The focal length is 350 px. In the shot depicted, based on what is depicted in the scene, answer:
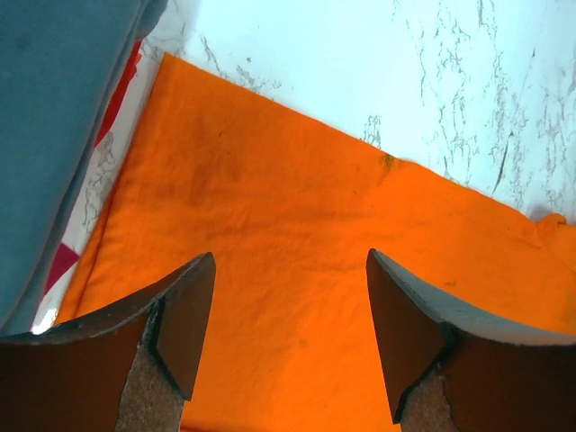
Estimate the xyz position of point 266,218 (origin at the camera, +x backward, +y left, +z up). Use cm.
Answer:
(-25.7, 1.9, -0.1)

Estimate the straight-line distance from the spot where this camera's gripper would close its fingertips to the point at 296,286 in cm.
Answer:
12.6

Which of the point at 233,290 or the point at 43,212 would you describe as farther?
the point at 233,290

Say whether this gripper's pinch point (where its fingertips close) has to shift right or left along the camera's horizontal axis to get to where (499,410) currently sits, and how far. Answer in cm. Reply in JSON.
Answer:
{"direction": "right", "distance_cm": 3.7}

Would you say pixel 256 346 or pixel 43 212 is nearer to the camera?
pixel 43 212

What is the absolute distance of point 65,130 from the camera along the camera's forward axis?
0.12m

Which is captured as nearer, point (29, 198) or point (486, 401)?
point (486, 401)

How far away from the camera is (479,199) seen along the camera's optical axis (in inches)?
13.11

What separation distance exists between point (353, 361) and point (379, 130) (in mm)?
194

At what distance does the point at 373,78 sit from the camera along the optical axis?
11.07 inches

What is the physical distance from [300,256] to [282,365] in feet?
0.28

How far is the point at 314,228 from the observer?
272mm

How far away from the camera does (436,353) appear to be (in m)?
0.08

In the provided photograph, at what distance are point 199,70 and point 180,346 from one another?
18.7 centimetres

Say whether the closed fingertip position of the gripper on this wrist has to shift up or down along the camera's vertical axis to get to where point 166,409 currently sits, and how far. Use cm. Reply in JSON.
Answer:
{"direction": "down", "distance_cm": 3.3}

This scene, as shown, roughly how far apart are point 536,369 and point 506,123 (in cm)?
36.0

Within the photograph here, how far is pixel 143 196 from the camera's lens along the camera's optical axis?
0.736 feet

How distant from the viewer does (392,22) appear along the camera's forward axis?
0.930 feet

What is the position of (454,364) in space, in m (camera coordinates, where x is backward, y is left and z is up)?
(-0.070, -0.032, -0.030)

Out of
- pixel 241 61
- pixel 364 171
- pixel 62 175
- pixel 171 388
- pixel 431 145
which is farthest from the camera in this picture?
pixel 431 145

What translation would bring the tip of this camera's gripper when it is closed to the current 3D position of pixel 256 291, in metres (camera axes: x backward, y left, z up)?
(-0.109, 0.025, -0.036)

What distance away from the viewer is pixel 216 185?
0.24 m

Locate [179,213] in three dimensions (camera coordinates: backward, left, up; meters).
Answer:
(-0.233, 0.075, 0.002)

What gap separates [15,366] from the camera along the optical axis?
0.05 m

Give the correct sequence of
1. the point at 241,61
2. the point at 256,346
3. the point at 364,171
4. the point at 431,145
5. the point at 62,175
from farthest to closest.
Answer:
the point at 431,145, the point at 364,171, the point at 256,346, the point at 241,61, the point at 62,175

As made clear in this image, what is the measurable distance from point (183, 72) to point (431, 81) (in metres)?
0.21

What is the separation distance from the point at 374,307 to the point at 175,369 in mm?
76
